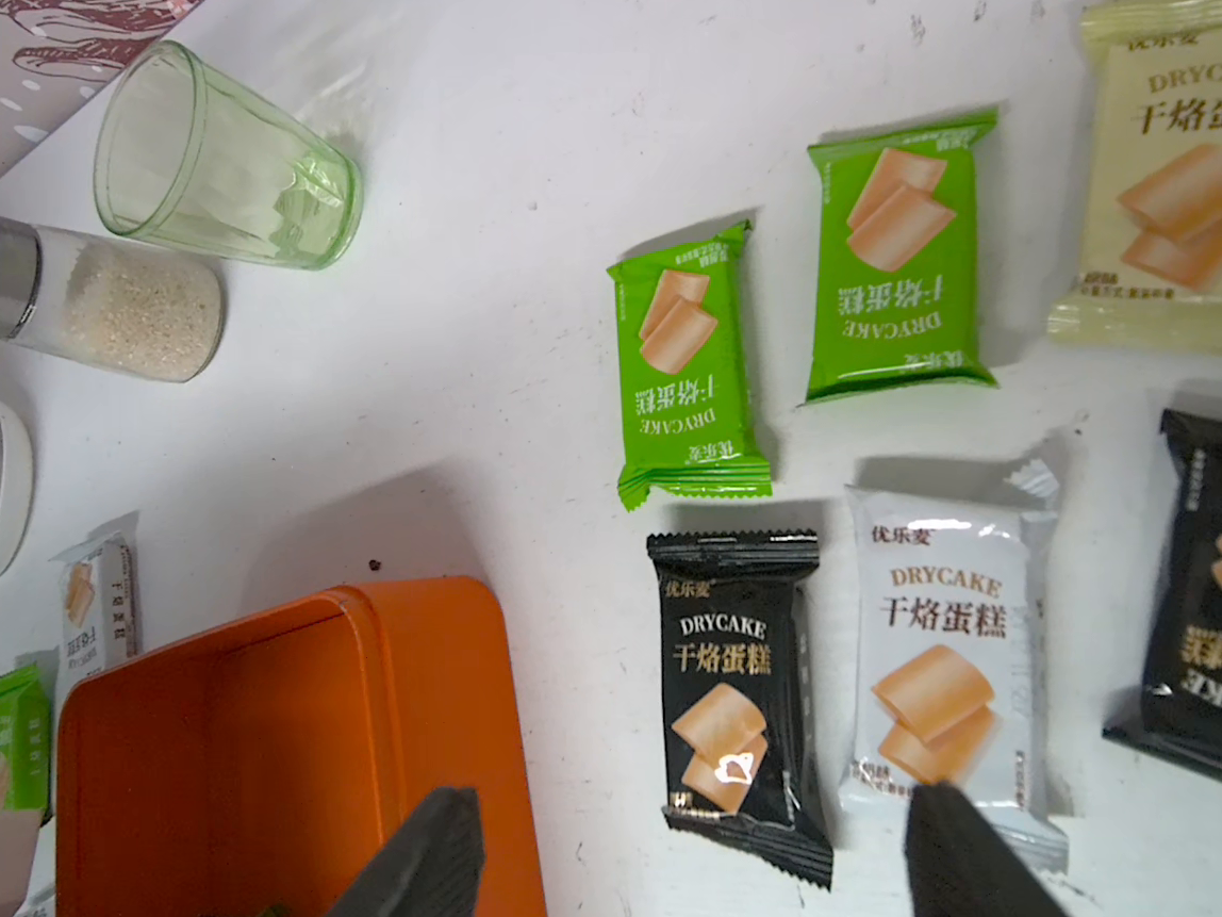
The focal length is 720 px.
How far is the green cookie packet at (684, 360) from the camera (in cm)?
21.8
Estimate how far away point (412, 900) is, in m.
0.075
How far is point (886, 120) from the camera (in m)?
0.223
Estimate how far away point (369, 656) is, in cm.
21.4
